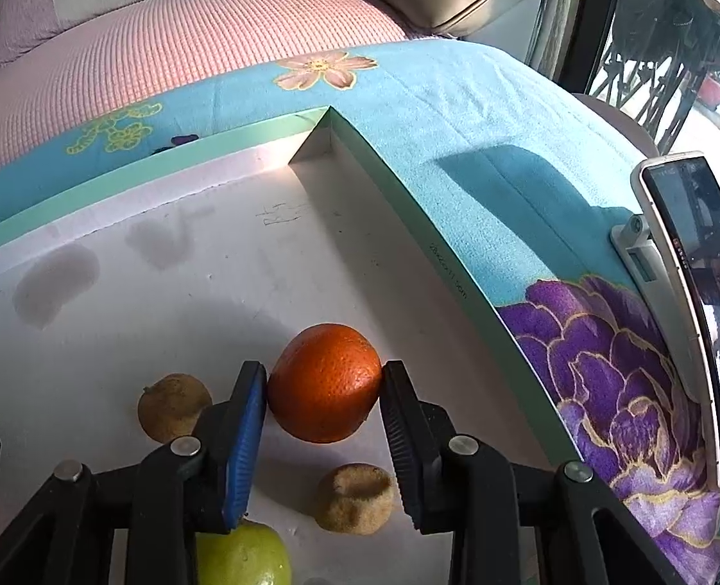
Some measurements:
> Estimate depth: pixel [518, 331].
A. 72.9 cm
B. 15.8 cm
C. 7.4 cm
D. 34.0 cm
B.
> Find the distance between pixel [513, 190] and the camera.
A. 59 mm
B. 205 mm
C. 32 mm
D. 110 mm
B.
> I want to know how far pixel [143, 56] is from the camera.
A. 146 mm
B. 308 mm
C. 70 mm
B.
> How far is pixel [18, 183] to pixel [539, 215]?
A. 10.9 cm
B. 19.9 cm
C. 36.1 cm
C.
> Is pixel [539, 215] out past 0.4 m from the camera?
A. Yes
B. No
B.
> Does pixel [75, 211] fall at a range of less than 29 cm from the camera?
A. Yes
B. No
A.
